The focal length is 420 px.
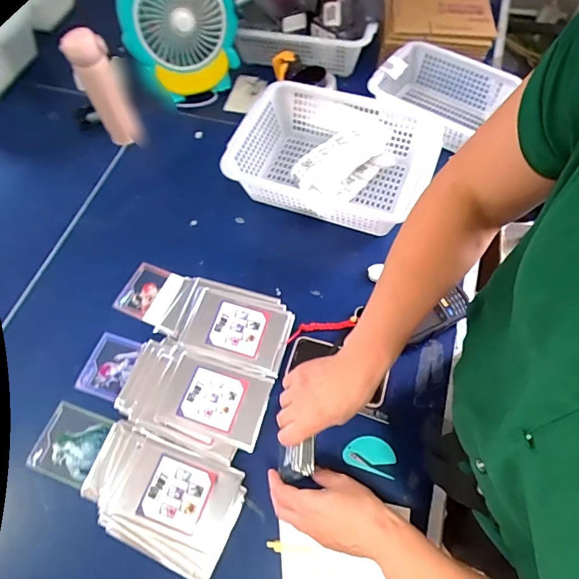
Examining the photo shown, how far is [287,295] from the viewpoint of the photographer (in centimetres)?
72.6

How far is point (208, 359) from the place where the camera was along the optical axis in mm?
658

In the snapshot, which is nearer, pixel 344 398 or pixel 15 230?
pixel 344 398

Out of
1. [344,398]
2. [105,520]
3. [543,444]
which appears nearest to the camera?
[543,444]

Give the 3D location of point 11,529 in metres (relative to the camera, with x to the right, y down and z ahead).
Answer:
(-0.394, 0.340, 0.591)

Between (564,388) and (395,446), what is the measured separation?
0.420 m

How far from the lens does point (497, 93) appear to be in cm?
89.8

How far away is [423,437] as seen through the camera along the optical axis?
24.09 inches

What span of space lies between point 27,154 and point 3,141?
0.058 m

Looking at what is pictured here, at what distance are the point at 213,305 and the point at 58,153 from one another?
0.625m

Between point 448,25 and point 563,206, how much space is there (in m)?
0.907

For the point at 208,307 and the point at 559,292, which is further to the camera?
the point at 208,307

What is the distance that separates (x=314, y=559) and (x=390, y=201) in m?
0.608

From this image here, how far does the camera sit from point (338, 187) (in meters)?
0.812

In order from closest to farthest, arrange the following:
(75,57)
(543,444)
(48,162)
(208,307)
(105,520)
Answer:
1. (543,444)
2. (105,520)
3. (208,307)
4. (75,57)
5. (48,162)

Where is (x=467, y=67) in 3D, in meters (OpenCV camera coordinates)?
(0.393, -0.489, 0.918)

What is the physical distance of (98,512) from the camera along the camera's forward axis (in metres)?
0.575

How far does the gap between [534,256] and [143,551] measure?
1.885 ft

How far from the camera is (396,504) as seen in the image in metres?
0.570

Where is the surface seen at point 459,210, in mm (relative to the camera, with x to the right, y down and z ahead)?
(157, -73, 385)

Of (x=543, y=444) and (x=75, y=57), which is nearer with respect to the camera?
(x=543, y=444)

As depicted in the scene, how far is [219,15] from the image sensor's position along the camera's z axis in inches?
35.54

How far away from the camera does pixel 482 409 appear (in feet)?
1.099
